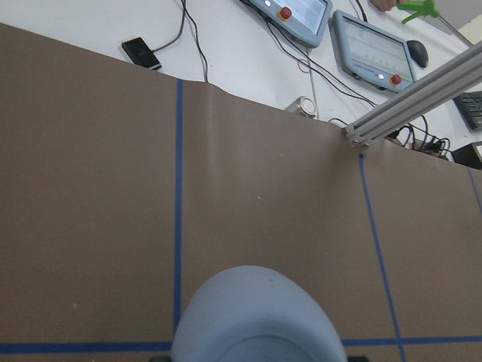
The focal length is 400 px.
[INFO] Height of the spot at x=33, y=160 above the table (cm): 0.0
